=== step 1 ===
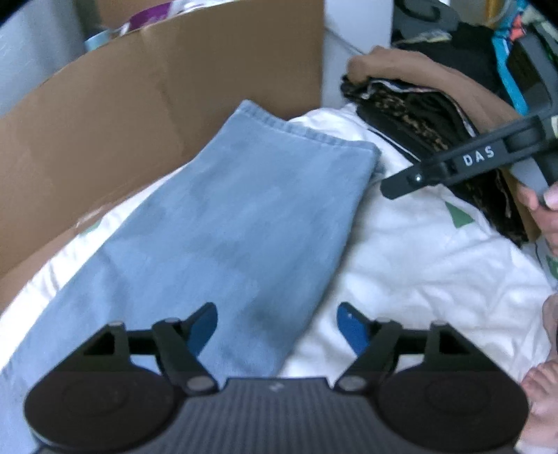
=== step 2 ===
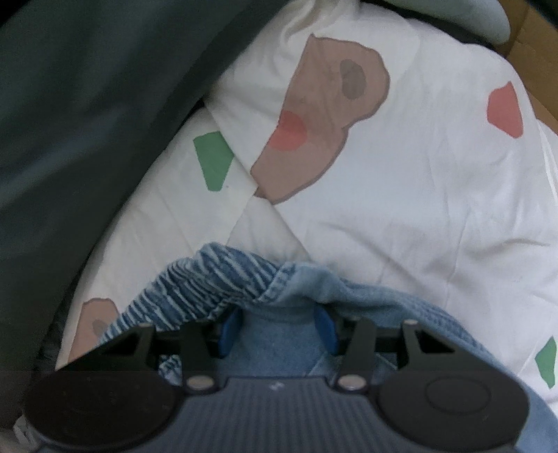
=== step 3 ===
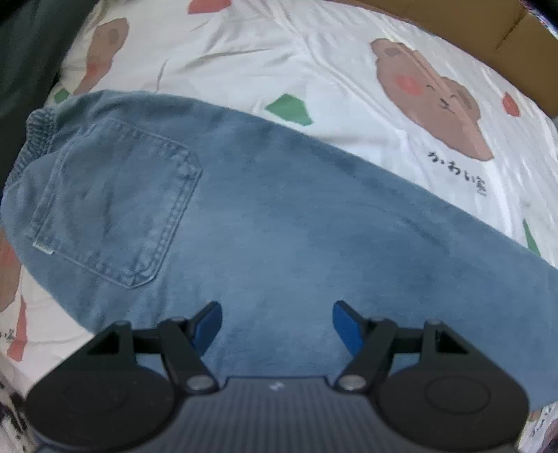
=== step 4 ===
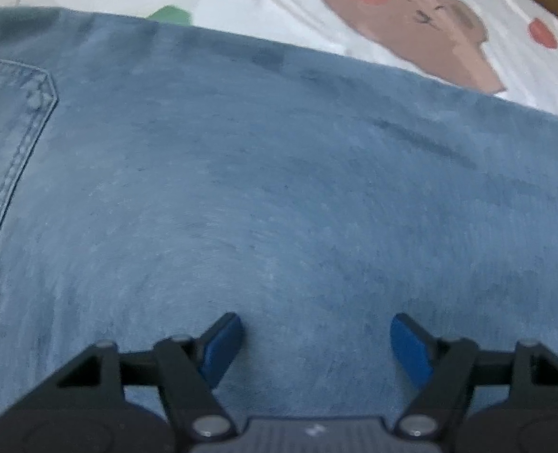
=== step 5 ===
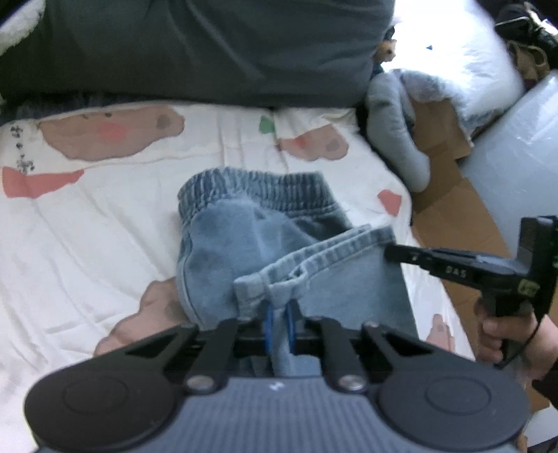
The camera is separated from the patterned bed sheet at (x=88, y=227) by 0.20 m.
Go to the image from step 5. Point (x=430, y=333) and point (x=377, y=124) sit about 0.45 m from each other.
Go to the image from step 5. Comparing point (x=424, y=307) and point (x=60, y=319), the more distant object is point (x=424, y=307).
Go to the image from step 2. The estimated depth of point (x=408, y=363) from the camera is 0.06 m.
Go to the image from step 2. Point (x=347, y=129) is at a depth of 0.19 m.
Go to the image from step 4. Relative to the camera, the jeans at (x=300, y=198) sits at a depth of 0.18 m.
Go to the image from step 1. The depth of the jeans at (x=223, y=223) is 0.27 m.
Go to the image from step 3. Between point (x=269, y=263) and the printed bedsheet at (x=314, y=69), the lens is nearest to point (x=269, y=263).
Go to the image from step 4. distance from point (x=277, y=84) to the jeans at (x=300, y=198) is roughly 0.08 m
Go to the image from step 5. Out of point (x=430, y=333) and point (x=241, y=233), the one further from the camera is point (x=430, y=333).
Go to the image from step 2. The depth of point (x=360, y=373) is 0.06 m.
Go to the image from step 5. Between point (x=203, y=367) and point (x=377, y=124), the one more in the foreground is point (x=203, y=367).
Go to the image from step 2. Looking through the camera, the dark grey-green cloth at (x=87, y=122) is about 0.15 m away.
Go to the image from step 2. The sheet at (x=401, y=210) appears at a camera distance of 0.18 m.
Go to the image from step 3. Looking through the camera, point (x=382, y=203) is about 0.24 m away.
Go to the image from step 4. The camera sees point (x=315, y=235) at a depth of 0.18 m.
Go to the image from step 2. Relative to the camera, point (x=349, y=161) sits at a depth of 0.19 m.
